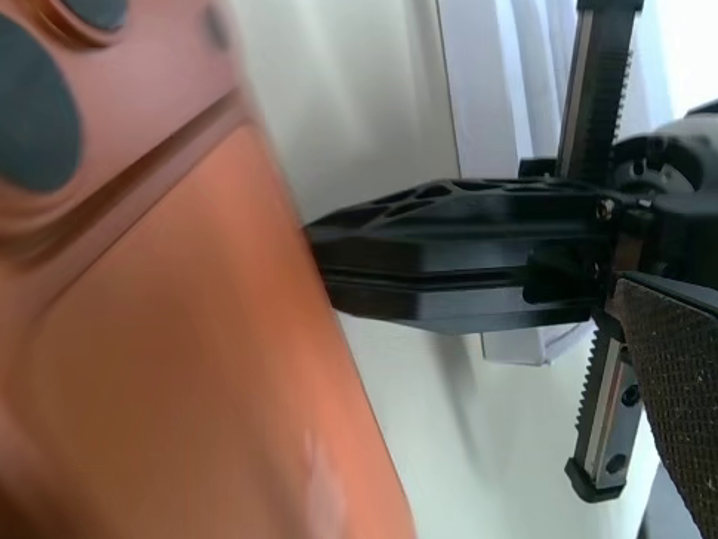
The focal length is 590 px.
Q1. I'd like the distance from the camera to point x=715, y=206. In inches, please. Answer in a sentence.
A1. The distance from the camera to point x=715, y=206 is 4.5 in.

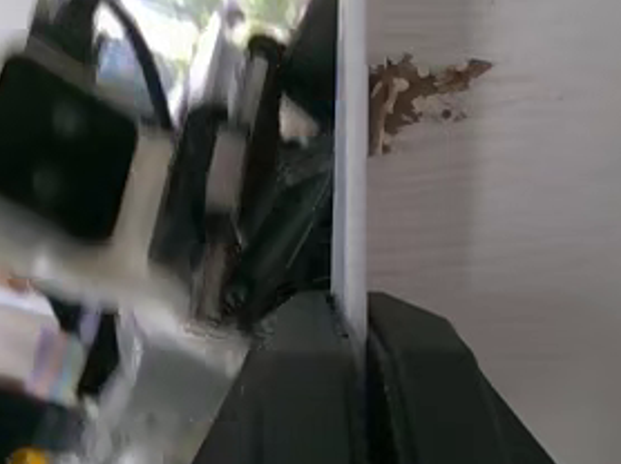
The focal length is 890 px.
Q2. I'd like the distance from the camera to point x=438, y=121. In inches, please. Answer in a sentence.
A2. The distance from the camera to point x=438, y=121 is 4.2 in.

